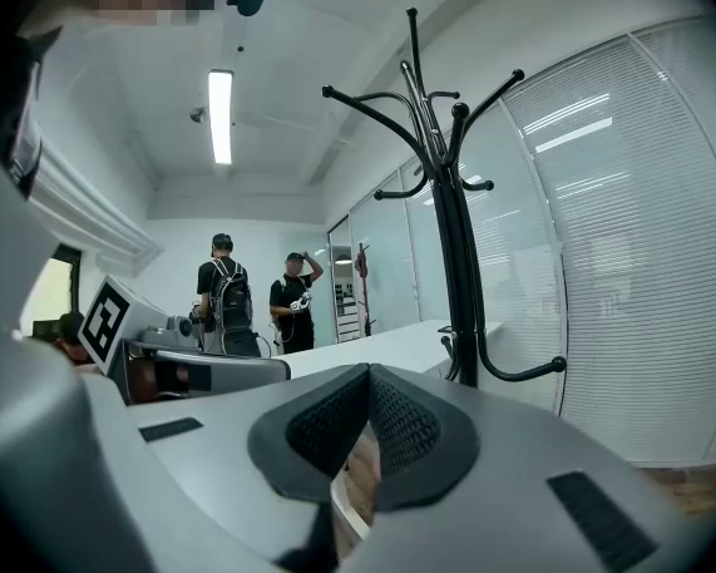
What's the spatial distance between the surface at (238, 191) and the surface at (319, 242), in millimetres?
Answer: About 1551 mm
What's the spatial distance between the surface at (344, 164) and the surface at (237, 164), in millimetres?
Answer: About 1634 mm
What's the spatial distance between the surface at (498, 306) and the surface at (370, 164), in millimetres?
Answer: About 1926 mm
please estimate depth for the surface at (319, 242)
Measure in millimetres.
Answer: About 3202 mm
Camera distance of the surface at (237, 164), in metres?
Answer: About 2.299 m
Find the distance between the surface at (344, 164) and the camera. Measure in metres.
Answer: About 2.427 m
